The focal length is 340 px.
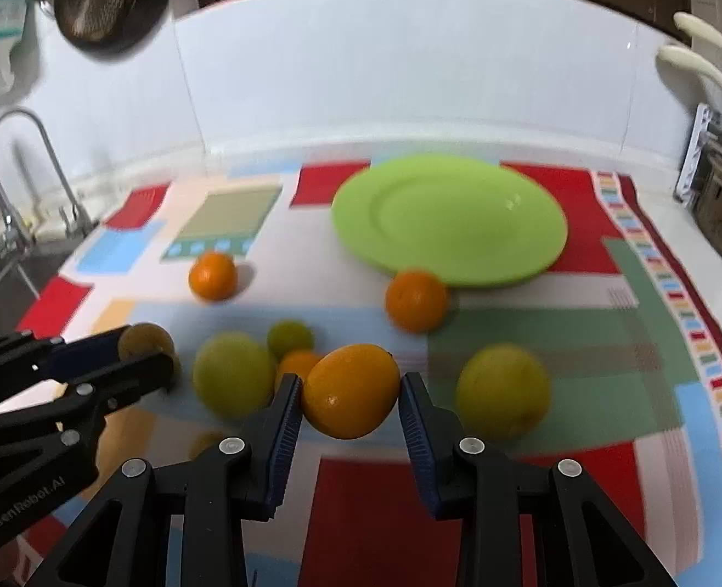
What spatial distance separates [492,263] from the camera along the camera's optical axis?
0.803 ft

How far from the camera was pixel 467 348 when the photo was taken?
0.672 ft

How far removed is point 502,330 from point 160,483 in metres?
0.209

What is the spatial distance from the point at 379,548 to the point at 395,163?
35.7 cm

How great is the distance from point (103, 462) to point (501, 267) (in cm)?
31.5

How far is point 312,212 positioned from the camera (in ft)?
1.100

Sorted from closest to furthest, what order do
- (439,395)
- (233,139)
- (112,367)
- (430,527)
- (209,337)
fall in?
(112,367) → (430,527) → (439,395) → (209,337) → (233,139)

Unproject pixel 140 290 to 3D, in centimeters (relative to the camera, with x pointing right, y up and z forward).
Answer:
(-21.0, 0.2, 27.4)

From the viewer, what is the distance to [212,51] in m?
0.306

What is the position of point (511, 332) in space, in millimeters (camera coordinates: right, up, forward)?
(101, -26, 210)

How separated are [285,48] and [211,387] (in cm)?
36.5

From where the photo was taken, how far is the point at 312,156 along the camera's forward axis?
0.394 metres

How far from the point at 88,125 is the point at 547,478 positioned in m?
0.658

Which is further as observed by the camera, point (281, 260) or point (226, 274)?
point (281, 260)

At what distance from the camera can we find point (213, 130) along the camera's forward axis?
0.389 meters

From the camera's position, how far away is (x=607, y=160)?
336 millimetres

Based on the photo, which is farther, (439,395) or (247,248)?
(247,248)

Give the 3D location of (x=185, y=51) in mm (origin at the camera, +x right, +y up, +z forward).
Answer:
(-220, 307, 303)

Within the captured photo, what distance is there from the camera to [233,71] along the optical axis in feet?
1.077

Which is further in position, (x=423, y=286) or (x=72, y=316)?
(x=72, y=316)

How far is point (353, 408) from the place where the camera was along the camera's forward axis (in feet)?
0.337

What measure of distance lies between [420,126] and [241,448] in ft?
1.294

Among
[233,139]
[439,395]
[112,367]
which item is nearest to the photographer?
[112,367]
